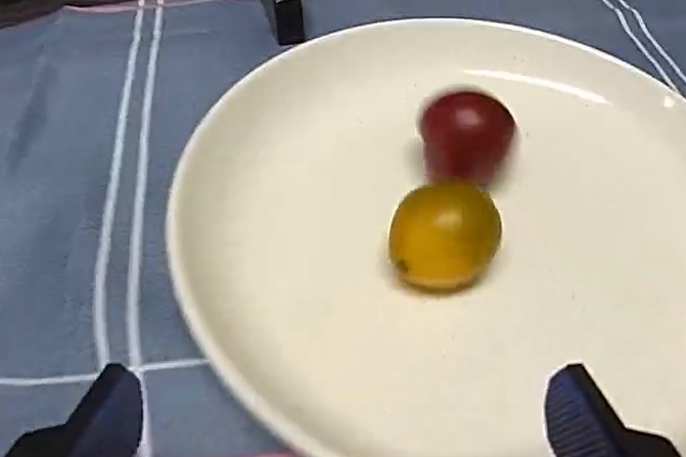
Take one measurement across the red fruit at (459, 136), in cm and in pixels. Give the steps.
Real span ≈ 3.9 cm
Edges: (419, 133), (513, 141)
Span in the image = √((513 − 419)² + (141 − 133)²) = 94 px
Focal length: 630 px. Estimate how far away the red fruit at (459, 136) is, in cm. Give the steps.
Depth = focal length × real span ÷ span in the image = 630 × 3.9 ÷ 94 = 26.1 cm
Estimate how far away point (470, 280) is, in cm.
23.8
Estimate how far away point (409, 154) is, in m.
0.29
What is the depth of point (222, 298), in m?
0.21
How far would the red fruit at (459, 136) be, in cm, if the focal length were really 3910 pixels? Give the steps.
Depth = focal length × real span ÷ span in the image = 3910 × 3.9 ÷ 94 = 162.2 cm
